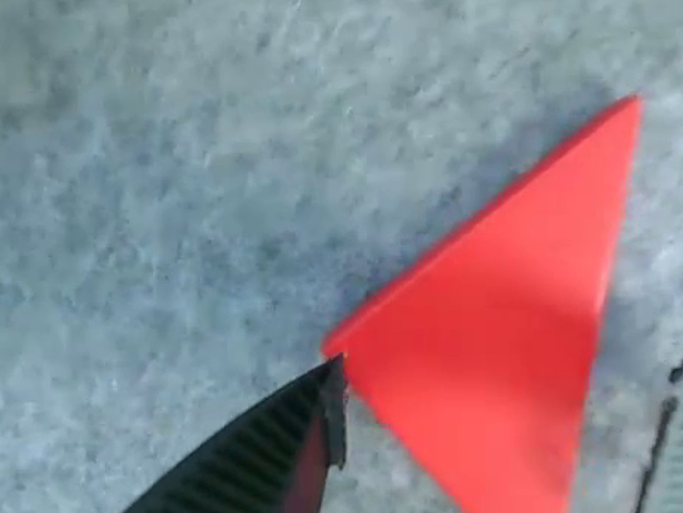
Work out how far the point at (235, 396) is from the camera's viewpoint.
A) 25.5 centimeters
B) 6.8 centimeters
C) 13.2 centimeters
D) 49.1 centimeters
C
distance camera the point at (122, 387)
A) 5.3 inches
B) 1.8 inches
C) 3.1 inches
A
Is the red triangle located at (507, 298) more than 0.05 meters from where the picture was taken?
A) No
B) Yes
B
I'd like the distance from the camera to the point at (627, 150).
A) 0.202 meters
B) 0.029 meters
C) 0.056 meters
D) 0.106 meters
D
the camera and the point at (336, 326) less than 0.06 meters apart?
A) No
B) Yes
A
